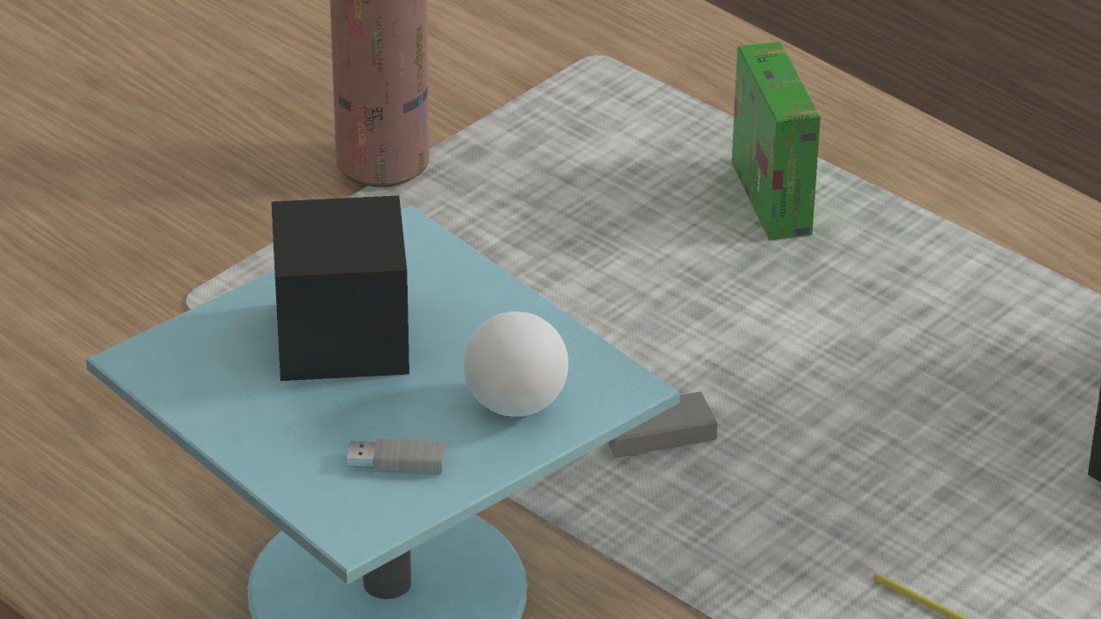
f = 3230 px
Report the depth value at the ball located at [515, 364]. Maybe 4.7ft.
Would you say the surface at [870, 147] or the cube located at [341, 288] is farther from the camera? The surface at [870, 147], it's more distant.
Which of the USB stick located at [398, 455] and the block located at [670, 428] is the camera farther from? Probably the block.
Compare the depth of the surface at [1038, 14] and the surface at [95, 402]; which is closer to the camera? The closer one is the surface at [95, 402].
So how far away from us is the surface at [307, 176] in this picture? Looks like 6.0ft.
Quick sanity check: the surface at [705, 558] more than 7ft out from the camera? No
